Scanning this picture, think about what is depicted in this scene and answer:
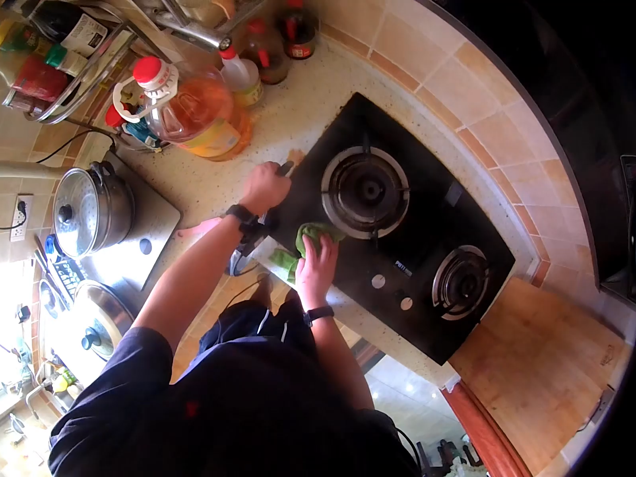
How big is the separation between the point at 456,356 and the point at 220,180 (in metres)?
0.899

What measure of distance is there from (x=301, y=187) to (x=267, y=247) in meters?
0.479

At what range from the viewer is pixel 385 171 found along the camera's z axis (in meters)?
0.545

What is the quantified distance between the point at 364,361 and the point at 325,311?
3.647 feet

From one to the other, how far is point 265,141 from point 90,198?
47.5 cm

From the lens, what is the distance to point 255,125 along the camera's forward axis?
1.800ft

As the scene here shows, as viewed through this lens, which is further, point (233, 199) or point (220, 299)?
point (220, 299)

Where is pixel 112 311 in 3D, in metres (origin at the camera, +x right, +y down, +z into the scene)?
(-0.537, 0.201, 0.456)

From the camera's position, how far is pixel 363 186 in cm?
54.4

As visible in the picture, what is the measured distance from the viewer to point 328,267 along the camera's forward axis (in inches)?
21.54

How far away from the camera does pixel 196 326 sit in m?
1.321

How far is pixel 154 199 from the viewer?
1.633 ft

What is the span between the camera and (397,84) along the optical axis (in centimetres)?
54.7

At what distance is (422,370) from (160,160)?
3.321 feet

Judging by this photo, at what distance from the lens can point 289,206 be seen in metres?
1.026

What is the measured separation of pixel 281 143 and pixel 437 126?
42.7 cm

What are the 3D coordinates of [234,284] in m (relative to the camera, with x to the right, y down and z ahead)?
(-0.469, 0.264, 1.318)

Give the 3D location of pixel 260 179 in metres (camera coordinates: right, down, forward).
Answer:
(-0.104, -0.110, 0.436)

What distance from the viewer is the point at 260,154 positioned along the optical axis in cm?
56.0
